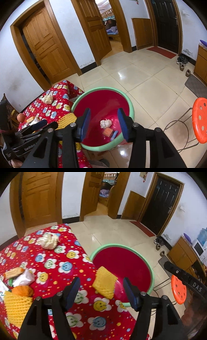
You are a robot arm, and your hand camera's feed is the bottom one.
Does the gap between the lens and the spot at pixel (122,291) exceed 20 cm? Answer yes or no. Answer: Yes
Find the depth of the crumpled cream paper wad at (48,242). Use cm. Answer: About 19.4 cm
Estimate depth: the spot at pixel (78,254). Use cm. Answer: About 23.1 cm
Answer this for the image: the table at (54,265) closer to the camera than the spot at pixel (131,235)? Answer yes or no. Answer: Yes
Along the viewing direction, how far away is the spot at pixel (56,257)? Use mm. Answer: About 208 mm
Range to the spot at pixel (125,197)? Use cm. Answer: About 145.3 cm
